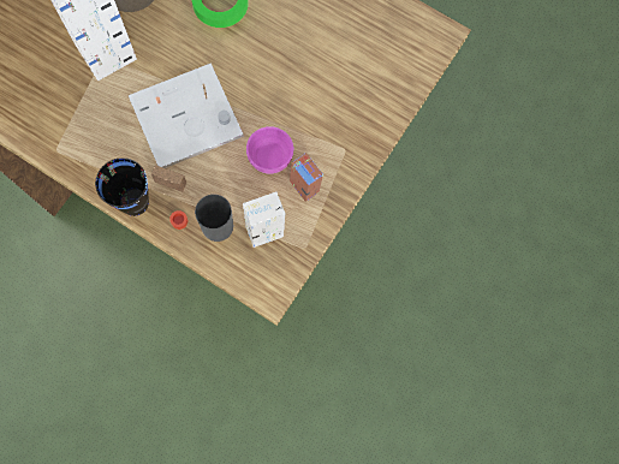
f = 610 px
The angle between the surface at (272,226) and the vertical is 0 deg.
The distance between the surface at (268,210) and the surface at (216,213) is 17.1 cm.
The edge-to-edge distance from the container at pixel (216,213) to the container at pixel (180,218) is 2.6 cm.
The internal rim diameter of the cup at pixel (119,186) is 8.4 cm.
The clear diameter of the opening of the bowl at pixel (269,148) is 8.0 cm.
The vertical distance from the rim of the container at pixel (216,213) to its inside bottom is 8.2 cm.
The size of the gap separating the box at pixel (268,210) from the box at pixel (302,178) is 6.2 cm.
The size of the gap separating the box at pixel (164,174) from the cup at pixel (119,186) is 2.0 cm.
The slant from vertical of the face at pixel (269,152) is 90 deg.
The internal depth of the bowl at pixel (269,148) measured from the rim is 3.5 cm.
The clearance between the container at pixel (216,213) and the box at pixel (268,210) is 2.1 cm.
